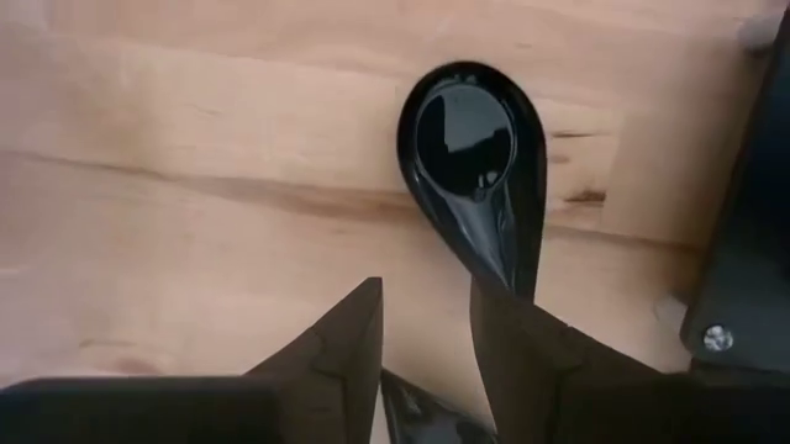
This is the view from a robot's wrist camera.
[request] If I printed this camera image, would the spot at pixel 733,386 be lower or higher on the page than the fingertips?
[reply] lower
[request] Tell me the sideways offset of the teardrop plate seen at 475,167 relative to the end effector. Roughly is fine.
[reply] right by 20mm
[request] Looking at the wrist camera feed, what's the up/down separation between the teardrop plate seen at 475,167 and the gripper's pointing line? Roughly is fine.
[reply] up by 24mm
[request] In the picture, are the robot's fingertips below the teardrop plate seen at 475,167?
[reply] yes
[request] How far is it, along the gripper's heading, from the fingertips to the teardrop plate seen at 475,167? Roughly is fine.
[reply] 49mm
